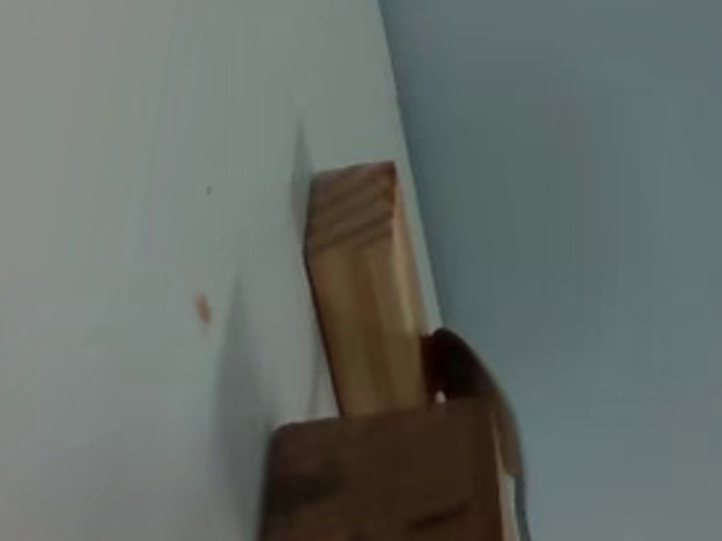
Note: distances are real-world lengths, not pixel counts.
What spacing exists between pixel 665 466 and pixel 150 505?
17.31 inches

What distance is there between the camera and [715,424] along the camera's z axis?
0.560 m

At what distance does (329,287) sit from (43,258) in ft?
0.447

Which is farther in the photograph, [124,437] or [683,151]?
[683,151]

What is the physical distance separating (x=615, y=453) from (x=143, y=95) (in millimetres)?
421

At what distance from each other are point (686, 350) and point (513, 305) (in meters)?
0.061

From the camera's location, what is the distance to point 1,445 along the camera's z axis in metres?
0.116

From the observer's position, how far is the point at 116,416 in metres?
0.146

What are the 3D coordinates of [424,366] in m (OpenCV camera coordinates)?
(0.011, 0.017, 0.279)

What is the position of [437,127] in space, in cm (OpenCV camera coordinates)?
(2.4, -4.6, 50.8)

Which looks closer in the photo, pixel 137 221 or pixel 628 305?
pixel 137 221

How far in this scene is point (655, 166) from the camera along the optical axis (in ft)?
1.676

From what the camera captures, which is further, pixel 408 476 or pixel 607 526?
pixel 607 526

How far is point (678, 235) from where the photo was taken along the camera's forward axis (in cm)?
52.3

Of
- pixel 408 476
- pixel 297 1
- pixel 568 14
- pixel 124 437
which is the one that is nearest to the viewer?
pixel 124 437

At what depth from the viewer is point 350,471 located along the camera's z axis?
0.673ft

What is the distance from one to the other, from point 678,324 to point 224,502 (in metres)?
0.379

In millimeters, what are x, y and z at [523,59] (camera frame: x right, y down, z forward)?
(51, -66, 495)

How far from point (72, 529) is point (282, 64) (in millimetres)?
156

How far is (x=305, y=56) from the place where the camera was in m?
0.306

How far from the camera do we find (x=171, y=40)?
0.192 meters

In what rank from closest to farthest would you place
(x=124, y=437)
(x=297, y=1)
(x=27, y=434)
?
1. (x=27, y=434)
2. (x=124, y=437)
3. (x=297, y=1)

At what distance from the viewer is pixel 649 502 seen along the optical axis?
1.902 ft
